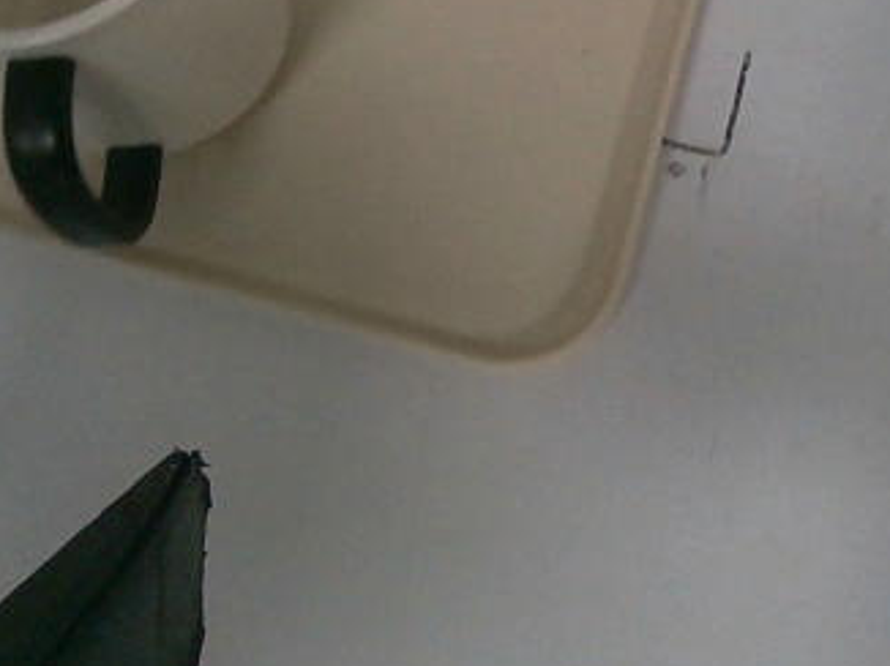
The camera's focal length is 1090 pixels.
Query: How far across, left or right, is the handle from the jaws? (in m) Answer in JSON. Count right as positive.
Result: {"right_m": -0.121}
Query: 0.08 metres forward along the gripper axis — would that still leave it short of the handle? Answer in JSON.
Result: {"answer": true}
